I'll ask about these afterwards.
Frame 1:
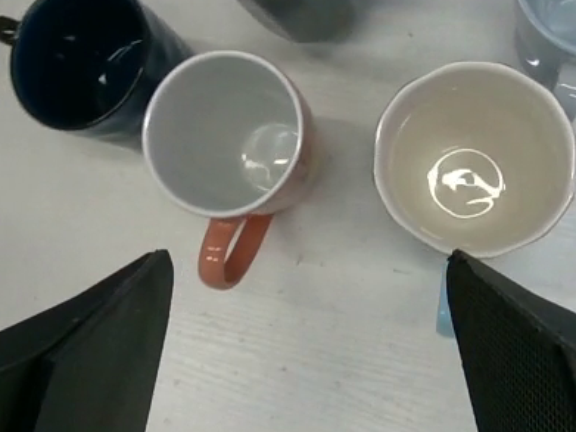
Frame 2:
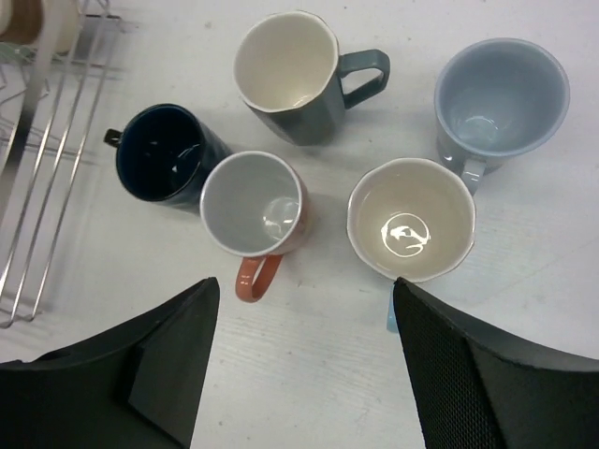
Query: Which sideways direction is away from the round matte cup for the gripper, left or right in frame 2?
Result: left
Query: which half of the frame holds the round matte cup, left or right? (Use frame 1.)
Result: right
